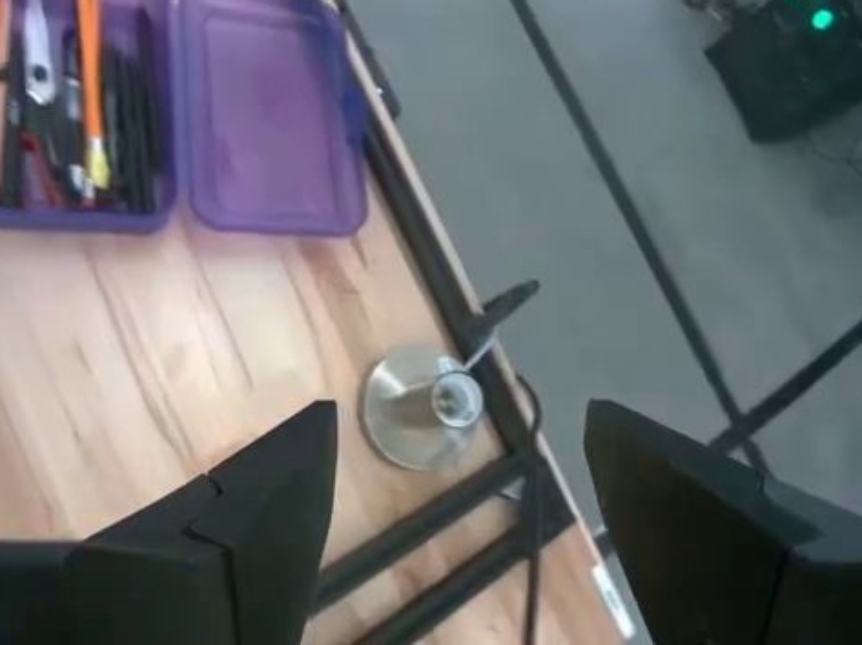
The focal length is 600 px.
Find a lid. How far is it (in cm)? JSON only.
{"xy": [272, 113], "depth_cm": 49.4}
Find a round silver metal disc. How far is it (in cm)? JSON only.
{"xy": [418, 443], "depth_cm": 45.8}
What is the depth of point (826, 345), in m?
2.21
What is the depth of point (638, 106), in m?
2.14
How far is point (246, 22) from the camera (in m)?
0.50
